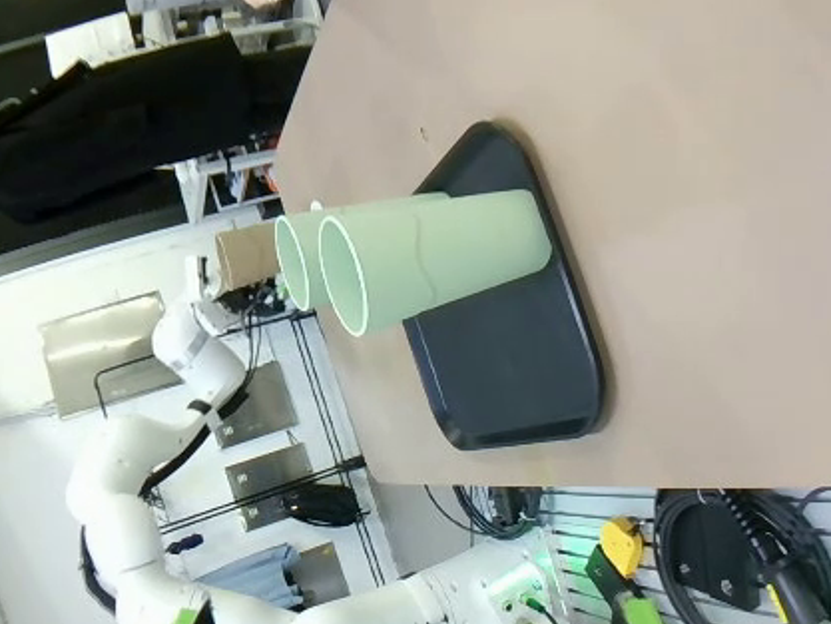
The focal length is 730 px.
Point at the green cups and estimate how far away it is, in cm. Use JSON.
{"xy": [437, 256], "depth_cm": 48.6}
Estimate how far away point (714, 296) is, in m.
0.394
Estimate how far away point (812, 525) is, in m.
0.545
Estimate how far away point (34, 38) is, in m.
3.816
